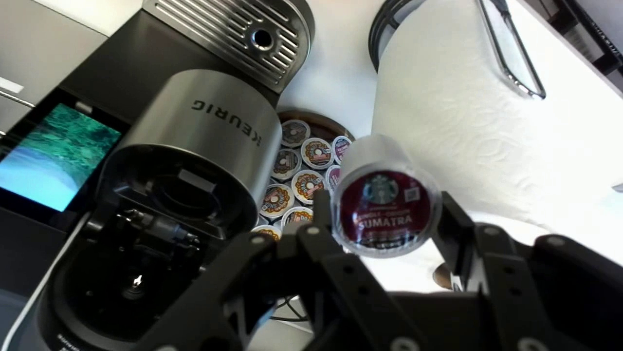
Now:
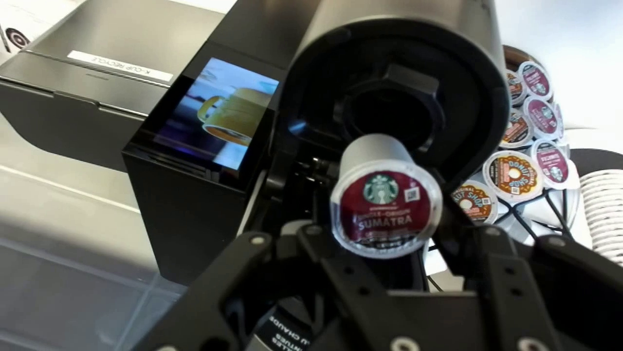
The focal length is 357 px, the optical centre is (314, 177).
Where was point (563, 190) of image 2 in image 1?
hidden
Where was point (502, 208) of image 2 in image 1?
hidden
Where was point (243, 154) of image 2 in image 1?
[70, 198]
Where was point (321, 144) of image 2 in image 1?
[138, 202]
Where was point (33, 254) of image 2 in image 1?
out of view
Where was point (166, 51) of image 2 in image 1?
[18, 58]
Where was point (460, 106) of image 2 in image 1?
[230, 198]
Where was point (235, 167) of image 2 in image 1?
[61, 209]
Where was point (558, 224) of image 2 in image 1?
hidden
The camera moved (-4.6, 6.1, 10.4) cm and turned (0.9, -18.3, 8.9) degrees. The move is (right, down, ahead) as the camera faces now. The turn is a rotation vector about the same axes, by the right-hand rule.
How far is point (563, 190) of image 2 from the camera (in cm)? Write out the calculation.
Match in image 1: hidden, so can't triangulate
Depth by eye ≈ 35.5 cm
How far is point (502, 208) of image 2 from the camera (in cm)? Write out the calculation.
Match in image 1: hidden, so can't triangulate
Depth by eye ≈ 32.3 cm
